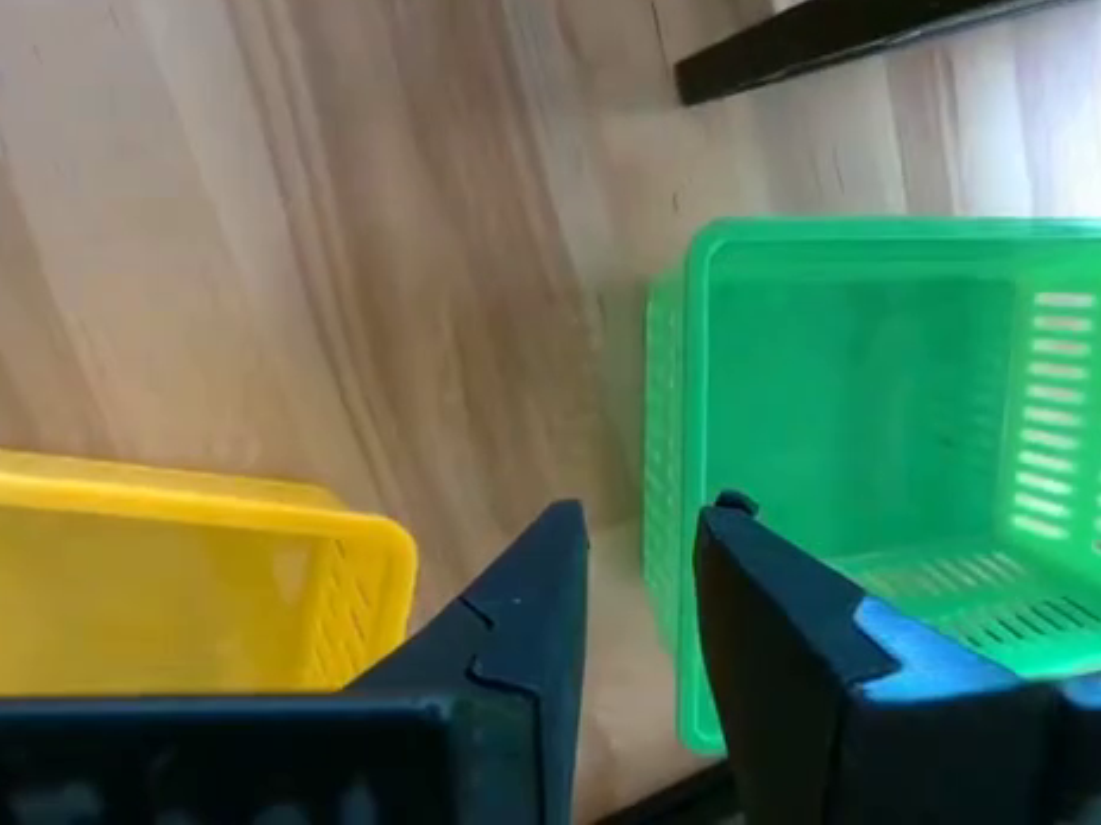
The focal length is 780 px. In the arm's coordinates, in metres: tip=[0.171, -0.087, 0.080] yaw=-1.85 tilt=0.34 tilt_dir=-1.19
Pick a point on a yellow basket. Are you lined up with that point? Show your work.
Yellow basket: at (84, 576)
Going straight down, the gripper lands at: (514, 415)
Gap right in the picture ≈ -0.102 m
Gap up in the picture ≈ -0.033 m
Picture right, in the arm's axes = (cos(yaw), sin(yaw)) = (cos(-1.85), sin(-1.85)) = (-0.276, -0.961)
Picture up, in the arm's axes = (-sin(yaw), cos(yaw)) = (0.961, -0.276)
Move = gap right · picture right + gap up · picture up = -0.102 · (-0.276, -0.961) + (-0.033) · (0.961, -0.276) = (-0.004, 0.107) m
Goal = tip + move = (0.171, -0.087) + (-0.004, 0.107) = (0.167, 0.020) m
Length of the move = √((-0.004)² + 0.107²) = 0.107 m
Lined up (within 0.02 m)? 0.107 ≥ 0.02, so no
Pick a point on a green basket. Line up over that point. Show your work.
Green basket: at (942, 422)
Going straight down, the gripper lands at: (514, 415)
Gap right in the picture ≈ 0.136 m
Gap up in the picture ≈ -0.008 m
Picture right, in the arm's axes = (cos(yaw), sin(yaw)) = (cos(-1.85), sin(-1.85)) = (-0.276, -0.961)
Picture up, in the arm's axes = (-sin(yaw), cos(yaw)) = (0.961, -0.276)
Move = gap right · picture right + gap up · picture up = 0.136 · (-0.276, -0.961) + (-0.008) · (0.961, -0.276) = (-0.045, -0.128) m
Goal = tip + move = (0.171, -0.087) + (-0.045, -0.128) = (0.126, -0.215) m
Length of the move = √((-0.045)² + (-0.128)²) = 0.136 m
Lined up before the move (within 0.02 m)? 0.136 ≥ 0.02, so no
